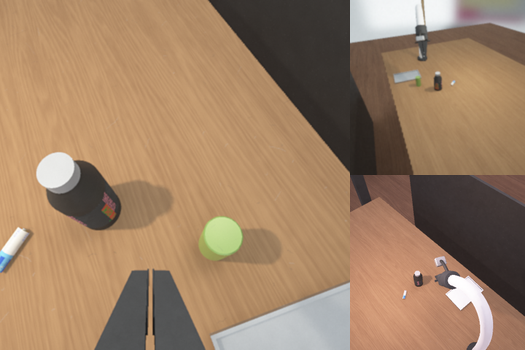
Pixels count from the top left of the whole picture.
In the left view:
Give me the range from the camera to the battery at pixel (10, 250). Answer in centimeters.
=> 26.5 cm
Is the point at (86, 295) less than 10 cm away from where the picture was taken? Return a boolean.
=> false
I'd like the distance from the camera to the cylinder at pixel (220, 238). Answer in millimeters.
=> 215 mm
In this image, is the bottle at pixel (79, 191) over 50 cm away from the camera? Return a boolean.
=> false
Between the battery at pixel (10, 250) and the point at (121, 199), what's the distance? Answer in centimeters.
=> 13.6 cm
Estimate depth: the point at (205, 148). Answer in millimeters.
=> 323 mm
